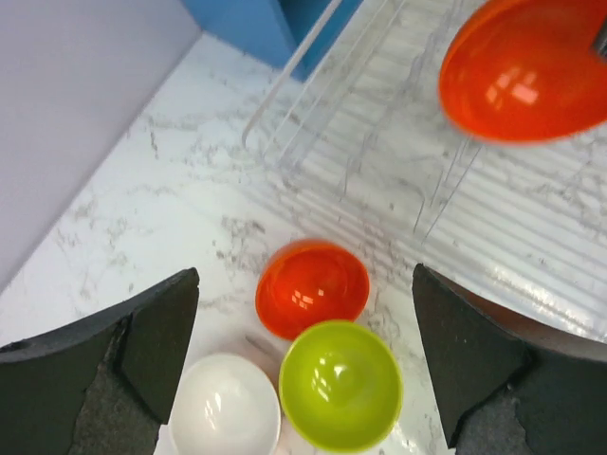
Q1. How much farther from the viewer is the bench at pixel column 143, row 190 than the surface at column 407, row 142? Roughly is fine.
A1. Approx. 3 inches

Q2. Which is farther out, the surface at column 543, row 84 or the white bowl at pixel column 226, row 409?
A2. The white bowl at pixel column 226, row 409

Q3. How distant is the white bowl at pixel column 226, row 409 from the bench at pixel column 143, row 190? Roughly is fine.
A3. Approx. 12 inches

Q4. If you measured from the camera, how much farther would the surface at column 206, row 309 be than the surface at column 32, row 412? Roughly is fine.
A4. Approx. 15 inches

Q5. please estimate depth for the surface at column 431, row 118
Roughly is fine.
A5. Approx. 17 inches

